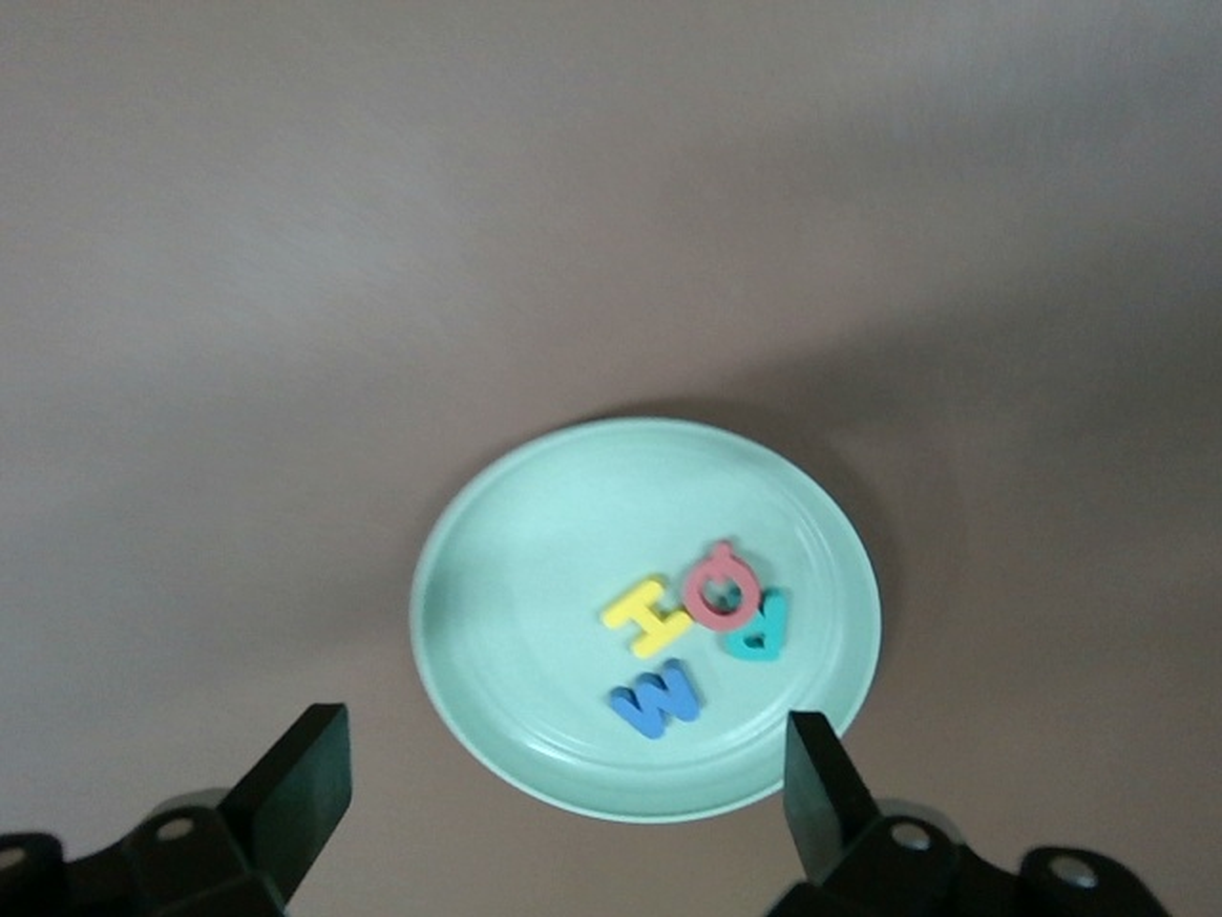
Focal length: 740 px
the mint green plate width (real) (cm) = 19.9
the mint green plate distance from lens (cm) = 33.6
